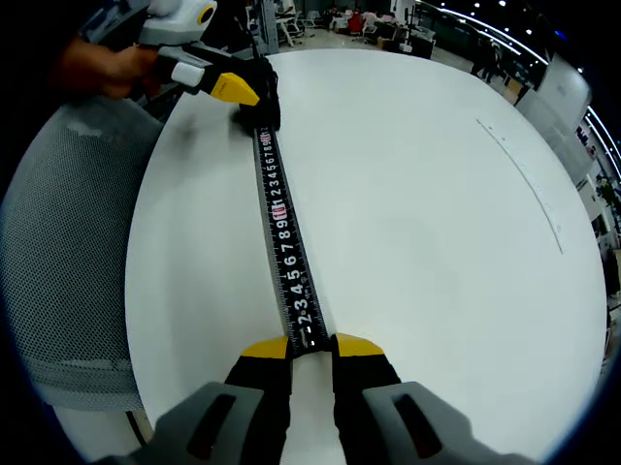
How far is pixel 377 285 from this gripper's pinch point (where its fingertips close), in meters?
0.054

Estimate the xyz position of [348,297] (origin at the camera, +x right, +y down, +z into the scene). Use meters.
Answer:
(0.024, 0.041, 0.139)

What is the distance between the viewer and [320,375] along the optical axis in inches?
4.57

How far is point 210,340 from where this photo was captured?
0.413 feet

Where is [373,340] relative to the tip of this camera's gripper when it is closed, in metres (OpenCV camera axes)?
(0.037, 0.008, 0.000)

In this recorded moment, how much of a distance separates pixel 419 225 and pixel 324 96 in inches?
9.35

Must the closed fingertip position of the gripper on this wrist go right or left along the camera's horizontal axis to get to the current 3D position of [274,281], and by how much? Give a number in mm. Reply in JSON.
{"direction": "left", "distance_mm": 33}

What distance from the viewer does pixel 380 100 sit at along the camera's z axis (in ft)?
0.832

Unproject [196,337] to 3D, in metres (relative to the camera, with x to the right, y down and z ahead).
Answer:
(-0.091, 0.076, 0.126)

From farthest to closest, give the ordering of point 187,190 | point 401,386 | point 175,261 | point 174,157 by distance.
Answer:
point 174,157
point 187,190
point 175,261
point 401,386

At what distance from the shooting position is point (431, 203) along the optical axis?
0.171 m

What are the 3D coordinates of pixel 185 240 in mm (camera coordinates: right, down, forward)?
(-116, 1, 161)

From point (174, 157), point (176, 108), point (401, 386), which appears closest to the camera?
point (401, 386)

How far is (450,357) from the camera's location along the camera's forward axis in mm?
114

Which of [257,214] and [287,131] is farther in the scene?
[287,131]

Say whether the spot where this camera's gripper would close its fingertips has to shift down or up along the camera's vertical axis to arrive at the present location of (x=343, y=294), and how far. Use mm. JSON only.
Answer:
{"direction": "up", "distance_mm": 23}

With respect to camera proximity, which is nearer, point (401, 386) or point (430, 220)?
point (401, 386)

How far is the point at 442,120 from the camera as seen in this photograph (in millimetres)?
239

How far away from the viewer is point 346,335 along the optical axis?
103 mm

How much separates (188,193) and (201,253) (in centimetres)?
7.6

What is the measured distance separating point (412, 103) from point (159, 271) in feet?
1.361

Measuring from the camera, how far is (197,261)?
0.153 meters

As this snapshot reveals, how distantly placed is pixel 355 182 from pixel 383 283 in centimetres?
9.4

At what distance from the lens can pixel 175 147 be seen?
0.733 feet

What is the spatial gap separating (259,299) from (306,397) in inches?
3.10
